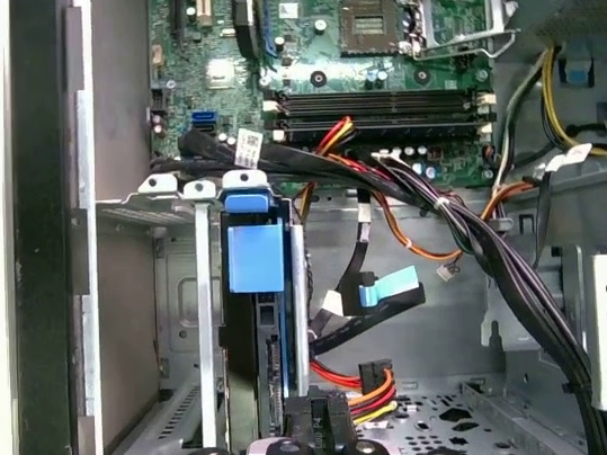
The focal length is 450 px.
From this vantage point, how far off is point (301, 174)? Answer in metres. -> Around 0.251 m
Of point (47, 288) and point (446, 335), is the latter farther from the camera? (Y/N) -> Y
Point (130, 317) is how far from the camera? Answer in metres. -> Around 0.260 m
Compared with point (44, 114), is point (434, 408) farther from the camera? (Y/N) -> Y
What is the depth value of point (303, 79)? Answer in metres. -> Around 0.321 m
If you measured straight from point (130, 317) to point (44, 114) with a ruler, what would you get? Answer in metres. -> Around 0.139 m
